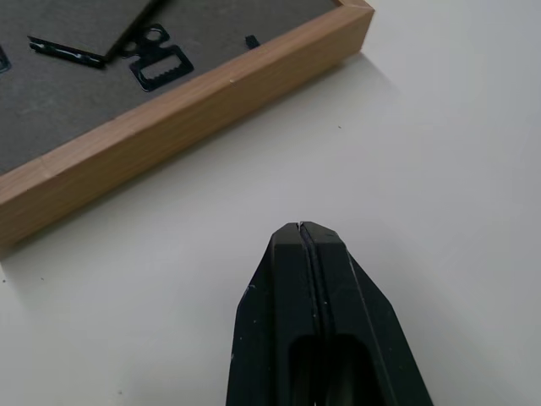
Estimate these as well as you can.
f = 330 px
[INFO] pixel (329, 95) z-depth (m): 0.146
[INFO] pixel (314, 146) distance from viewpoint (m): 0.136
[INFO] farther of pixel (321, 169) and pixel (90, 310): pixel (321, 169)
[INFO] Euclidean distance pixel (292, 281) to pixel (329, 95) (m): 0.104
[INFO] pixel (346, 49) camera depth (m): 0.140
